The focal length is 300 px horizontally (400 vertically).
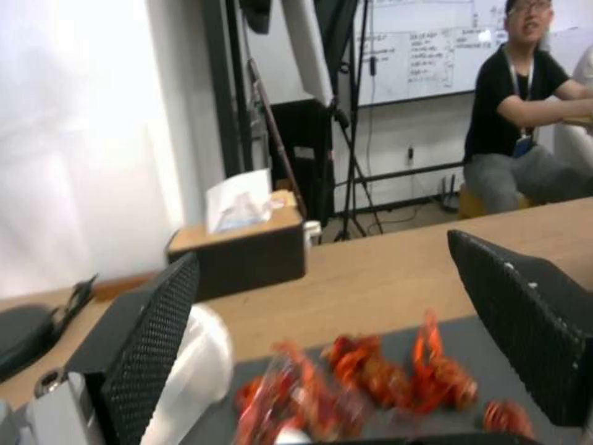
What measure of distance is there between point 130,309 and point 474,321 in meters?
0.425

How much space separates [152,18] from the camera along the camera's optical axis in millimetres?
561

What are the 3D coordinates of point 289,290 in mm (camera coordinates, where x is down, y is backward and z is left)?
(83, -517, 11)

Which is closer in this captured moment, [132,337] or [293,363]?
[132,337]

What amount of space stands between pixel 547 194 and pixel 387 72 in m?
1.212

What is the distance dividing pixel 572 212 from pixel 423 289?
40.1 centimetres

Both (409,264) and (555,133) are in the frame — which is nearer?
(409,264)

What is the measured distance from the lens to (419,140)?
264.0cm

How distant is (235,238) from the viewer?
49.9 cm

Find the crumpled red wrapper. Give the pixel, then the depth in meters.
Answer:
(370,384), 0.318 meters

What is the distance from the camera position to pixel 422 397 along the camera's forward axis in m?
0.300

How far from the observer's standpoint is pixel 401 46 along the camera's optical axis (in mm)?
2230

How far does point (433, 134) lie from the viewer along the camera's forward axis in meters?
2.630

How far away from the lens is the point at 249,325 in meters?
0.453

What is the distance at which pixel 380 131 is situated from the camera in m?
2.589

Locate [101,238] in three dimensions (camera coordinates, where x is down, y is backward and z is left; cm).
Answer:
(1.8, -54.2, 35.2)

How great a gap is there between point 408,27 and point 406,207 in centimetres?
114.6

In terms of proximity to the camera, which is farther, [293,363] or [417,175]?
[417,175]
